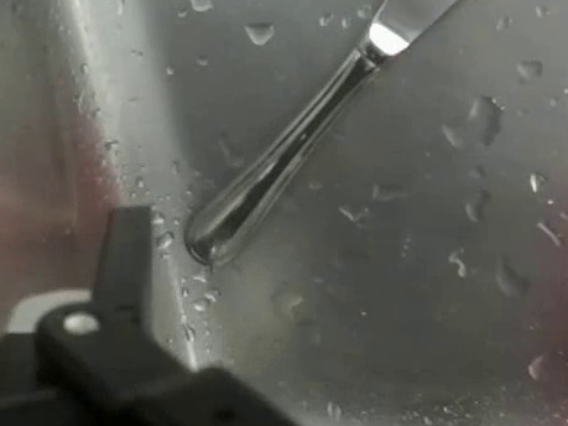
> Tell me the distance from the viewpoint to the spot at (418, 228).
0.319 m
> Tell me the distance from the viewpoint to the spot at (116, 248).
0.141 m
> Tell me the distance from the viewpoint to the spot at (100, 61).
0.307 m
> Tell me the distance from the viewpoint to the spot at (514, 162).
0.298 m
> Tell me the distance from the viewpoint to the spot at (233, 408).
0.095 m
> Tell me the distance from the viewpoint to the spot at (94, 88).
0.309 m
